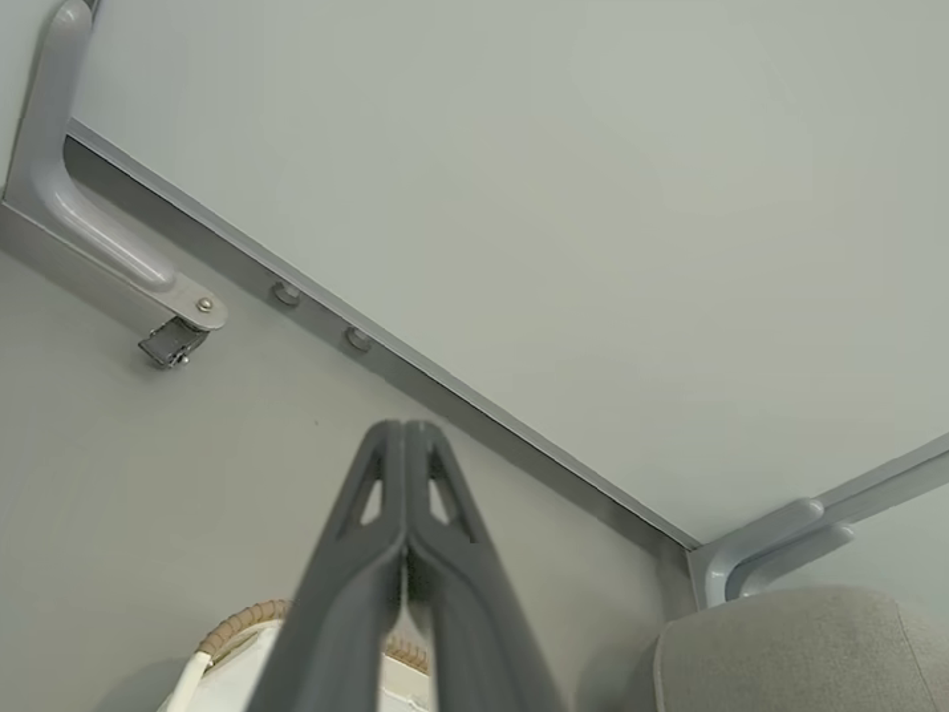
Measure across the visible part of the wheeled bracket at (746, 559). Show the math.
True span ≈ 18.5 cm
Opposite edges: (693, 586), (824, 522)
Apparent span = √((824 − 693)² + (586 − 522)²) = 146 px
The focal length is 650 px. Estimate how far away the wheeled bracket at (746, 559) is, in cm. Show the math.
Depth = focal length × true span ÷ apparent span = 650 × 18.5 ÷ 146 = 82.4 cm
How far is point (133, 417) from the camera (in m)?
0.581
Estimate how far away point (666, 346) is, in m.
0.687
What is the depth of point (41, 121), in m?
0.482
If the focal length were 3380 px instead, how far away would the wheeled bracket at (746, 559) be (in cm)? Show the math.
Depth = focal length × true span ÷ apparent span = 3380 × 18.5 ÷ 146 = 428.3 cm
